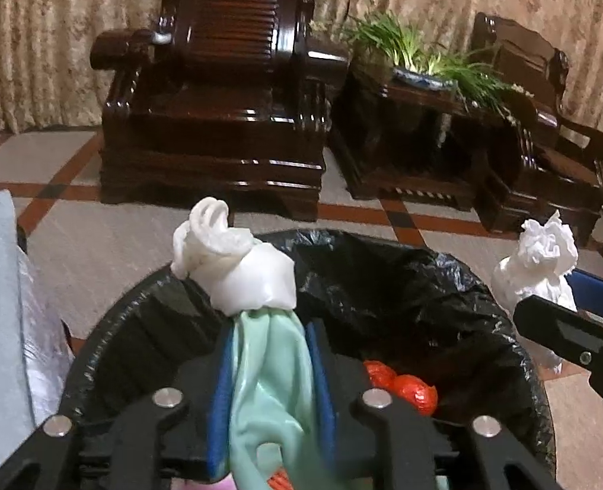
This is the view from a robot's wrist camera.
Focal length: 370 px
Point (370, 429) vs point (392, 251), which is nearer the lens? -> Point (370, 429)
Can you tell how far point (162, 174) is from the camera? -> Approximately 1155 mm
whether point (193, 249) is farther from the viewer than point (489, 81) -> No
